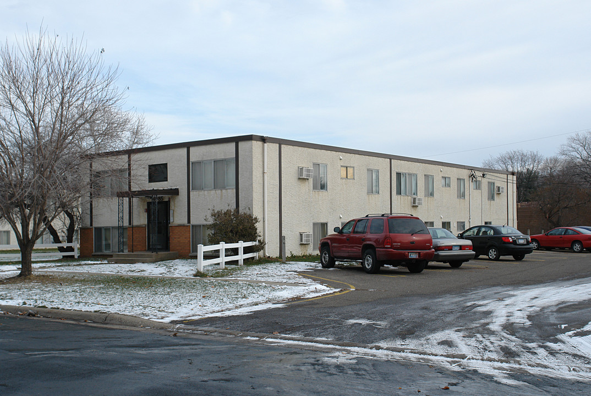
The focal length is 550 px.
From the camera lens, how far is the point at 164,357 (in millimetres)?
6844

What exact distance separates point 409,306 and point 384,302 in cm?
71

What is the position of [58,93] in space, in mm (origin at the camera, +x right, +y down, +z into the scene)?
(-6811, -2991, 15891)

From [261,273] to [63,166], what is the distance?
256 inches

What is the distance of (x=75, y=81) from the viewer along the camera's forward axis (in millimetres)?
16062

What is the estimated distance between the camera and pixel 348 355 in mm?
7051

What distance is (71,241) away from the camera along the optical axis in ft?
94.4

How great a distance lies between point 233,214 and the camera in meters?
21.4

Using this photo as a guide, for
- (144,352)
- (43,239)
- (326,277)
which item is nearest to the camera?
(144,352)

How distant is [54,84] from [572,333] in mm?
14368

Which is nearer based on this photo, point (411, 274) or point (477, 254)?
point (411, 274)

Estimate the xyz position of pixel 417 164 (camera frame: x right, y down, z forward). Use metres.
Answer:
(6.95, -1.89, 31.45)

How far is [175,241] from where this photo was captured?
2475cm

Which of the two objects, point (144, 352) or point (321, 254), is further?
point (321, 254)

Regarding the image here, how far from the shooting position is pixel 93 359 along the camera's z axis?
6.74 metres

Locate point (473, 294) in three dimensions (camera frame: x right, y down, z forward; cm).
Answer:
(396, 215, 1233)

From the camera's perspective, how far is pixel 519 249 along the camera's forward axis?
880 inches

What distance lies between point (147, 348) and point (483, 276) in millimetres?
11865

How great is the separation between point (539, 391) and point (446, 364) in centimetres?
127

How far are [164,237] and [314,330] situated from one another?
59.4ft

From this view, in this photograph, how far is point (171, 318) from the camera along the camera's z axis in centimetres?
1019

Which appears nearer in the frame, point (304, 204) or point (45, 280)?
point (45, 280)

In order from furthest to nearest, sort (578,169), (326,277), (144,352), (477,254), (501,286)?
(578,169) → (477,254) → (326,277) → (501,286) → (144,352)
